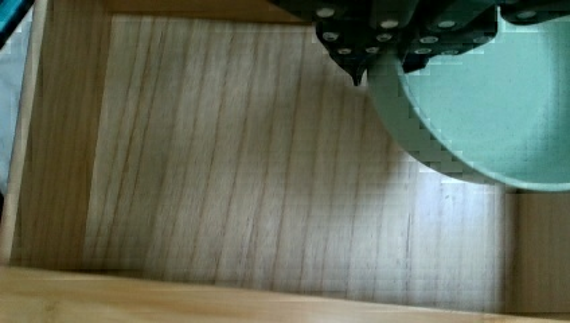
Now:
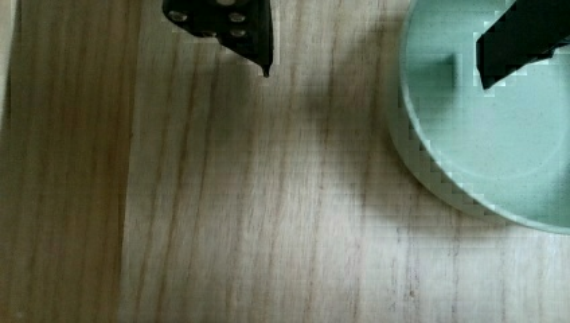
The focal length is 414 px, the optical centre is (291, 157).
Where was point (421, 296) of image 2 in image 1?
[255, 258]
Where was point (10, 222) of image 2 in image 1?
[25, 205]
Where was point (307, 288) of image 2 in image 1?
[191, 250]
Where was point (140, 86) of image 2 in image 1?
[102, 126]
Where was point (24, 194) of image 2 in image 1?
[32, 192]
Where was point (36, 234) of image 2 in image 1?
[37, 211]
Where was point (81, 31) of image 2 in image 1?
[64, 105]
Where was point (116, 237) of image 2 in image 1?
[82, 215]
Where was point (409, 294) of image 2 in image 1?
[249, 256]
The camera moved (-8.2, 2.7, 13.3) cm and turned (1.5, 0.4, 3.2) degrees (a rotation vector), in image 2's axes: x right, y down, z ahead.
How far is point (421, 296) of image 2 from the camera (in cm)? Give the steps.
In image 1: (255, 258)
Lens distortion: small
Corrected for the turn = (255, 258) rotated by (-1.5, -0.4, -3.2) degrees = (258, 272)
Shift in x = 258 - 421 = -163 px
Pixels from centre = 258 - 291 = -33 px
Depth = (focal length * move right - pixels from centre * move ahead) / shift = (414 * (-8.2) - (-33) * 13.3) / (-163) = (-3394.8 - (-438.9)) / (-163) = -2955.9 / (-163) = 18.1 cm
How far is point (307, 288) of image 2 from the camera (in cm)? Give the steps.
In image 1: (191, 250)
Lens distortion: small
Corrected for the turn = (191, 250) rotated by (-1.5, -0.4, -3.2) degrees = (193, 267)
Shift in x = 193 - 307 = -114 px
Pixels from centre = 193 - 291 = -98 px
Depth = (focal length * move right - pixels from centre * move ahead) / shift = (414 * (-8.2) - (-98) * 13.3) / (-114) = (-3394.8 - (-1303.4)) / (-114) = -2091.4 / (-114) = 18.3 cm
